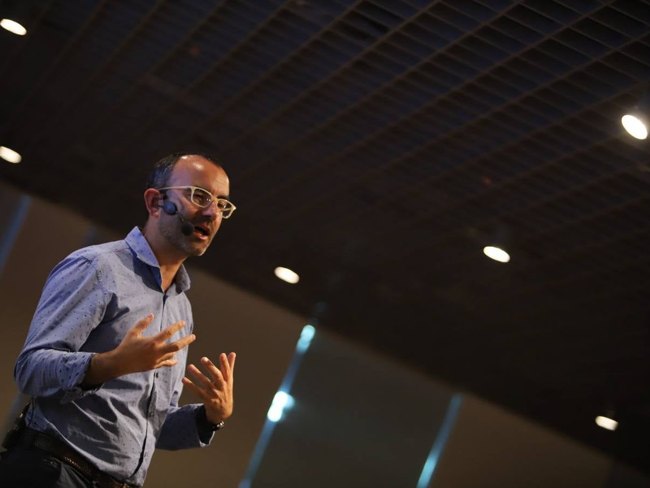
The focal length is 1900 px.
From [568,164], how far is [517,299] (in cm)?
384

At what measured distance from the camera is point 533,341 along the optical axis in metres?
13.4

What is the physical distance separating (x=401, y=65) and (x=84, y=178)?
6.48m

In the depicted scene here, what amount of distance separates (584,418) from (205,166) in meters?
12.7

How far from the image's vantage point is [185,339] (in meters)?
3.78

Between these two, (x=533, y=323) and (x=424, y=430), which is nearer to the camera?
(x=533, y=323)

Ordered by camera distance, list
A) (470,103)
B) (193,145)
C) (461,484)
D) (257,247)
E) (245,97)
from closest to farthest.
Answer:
(470,103) < (245,97) < (193,145) < (257,247) < (461,484)

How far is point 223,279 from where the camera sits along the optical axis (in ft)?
54.0

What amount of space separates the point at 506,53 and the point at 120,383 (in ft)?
10.7

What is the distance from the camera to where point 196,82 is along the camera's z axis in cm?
942

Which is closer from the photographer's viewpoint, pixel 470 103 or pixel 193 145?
pixel 470 103

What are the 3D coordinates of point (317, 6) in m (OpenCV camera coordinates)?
(-0.03, -0.91, 7.26)

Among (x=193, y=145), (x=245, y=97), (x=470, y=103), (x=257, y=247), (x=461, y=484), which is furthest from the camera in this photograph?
(x=461, y=484)

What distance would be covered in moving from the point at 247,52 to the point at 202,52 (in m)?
0.38

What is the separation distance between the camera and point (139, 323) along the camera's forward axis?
365cm

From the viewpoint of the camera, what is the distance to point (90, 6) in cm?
863

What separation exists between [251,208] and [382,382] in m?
5.83

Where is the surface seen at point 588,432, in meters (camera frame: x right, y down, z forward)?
(2.43, 1.74, 17.56)

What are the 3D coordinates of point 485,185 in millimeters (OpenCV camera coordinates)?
(772, -283, 9162)

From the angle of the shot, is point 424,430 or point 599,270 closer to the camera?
point 599,270

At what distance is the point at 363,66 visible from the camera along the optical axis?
7.91 meters

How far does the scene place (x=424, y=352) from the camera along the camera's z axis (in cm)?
1635

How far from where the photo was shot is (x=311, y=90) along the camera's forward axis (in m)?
8.70
